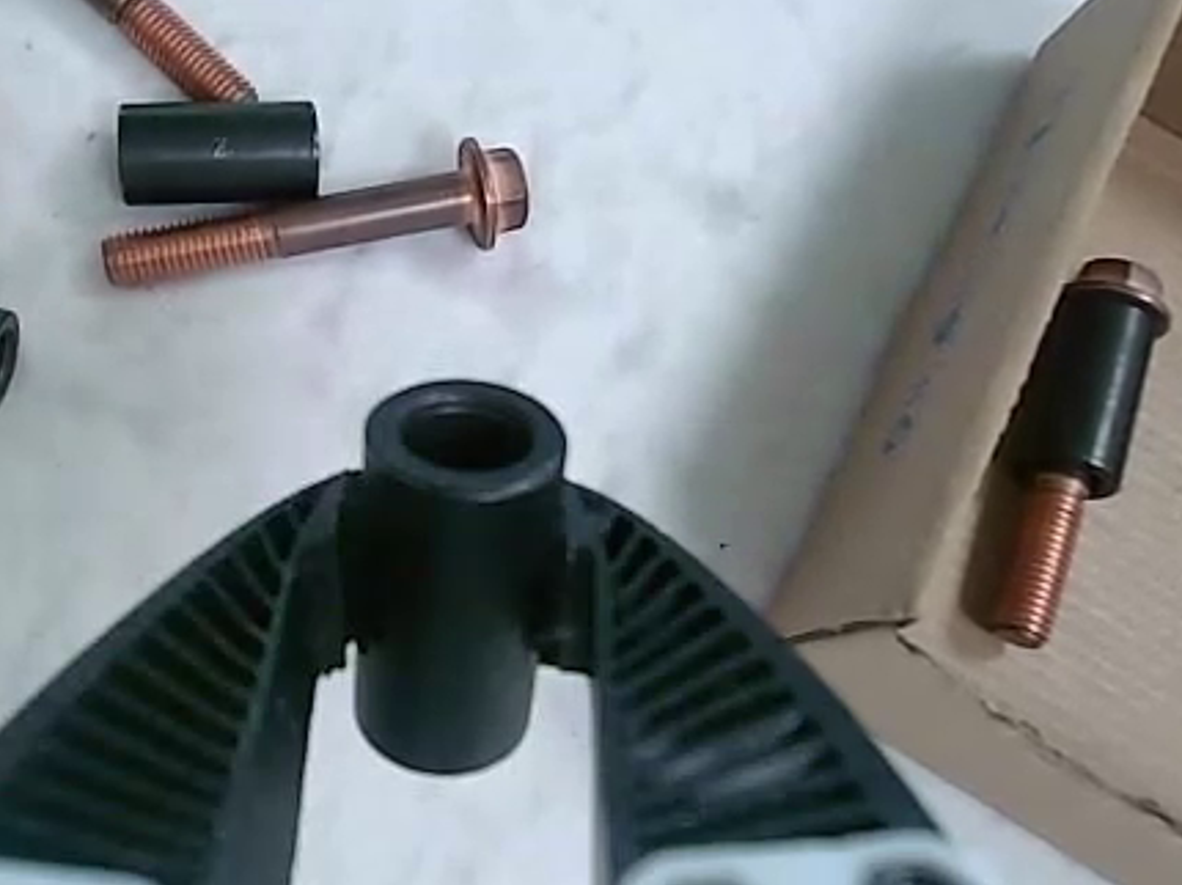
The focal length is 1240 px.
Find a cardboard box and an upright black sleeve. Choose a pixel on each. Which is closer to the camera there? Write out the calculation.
Cardboard box: at (1004, 199), depth ≈ 22.1 cm
Upright black sleeve: at (457, 636), depth ≈ 12.2 cm
Depths: 12.2 < 22.1
Closer to the camera: upright black sleeve
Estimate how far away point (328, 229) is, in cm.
20.8
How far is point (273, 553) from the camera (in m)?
0.12
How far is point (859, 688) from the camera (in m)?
0.19
